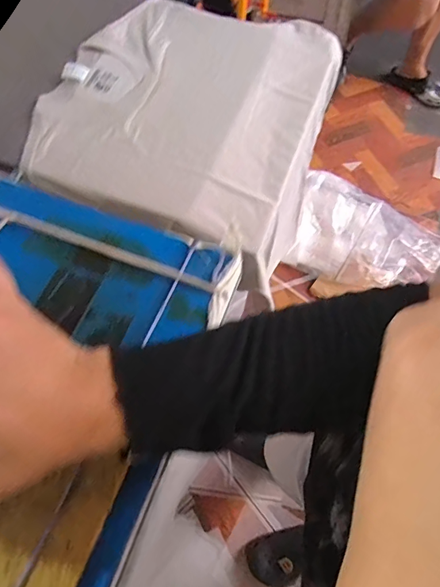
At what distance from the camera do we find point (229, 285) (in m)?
0.376

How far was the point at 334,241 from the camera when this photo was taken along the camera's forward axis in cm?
154.5

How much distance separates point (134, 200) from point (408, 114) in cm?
182.4

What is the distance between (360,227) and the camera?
1.535 meters

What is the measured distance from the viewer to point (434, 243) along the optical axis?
1.504 meters

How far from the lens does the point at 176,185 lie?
57.0cm

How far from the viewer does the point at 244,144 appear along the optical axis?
23.86 inches

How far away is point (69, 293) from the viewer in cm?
37.4

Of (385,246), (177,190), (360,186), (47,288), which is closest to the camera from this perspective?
(47,288)

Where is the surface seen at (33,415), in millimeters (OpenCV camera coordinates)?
(-92, 60, 215)

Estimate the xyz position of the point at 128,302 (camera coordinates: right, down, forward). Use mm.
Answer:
(-79, 8, 374)

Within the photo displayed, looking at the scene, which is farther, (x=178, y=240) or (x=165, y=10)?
(x=165, y=10)

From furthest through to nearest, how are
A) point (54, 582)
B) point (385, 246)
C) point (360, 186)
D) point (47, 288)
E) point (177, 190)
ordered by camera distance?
point (360, 186) > point (385, 246) > point (177, 190) > point (47, 288) > point (54, 582)

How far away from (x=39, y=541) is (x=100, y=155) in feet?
1.518

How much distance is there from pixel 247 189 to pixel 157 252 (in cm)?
24.1

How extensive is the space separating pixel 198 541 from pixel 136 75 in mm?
1166

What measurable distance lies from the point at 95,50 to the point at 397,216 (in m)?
1.235

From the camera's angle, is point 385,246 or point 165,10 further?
point 385,246

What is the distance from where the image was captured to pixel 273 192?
58.8 centimetres

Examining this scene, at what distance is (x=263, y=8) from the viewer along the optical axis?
1.152m

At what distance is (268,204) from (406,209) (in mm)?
1353

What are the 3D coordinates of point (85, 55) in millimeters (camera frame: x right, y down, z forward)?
(-207, -366, 663)

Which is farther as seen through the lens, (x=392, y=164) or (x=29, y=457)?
(x=392, y=164)
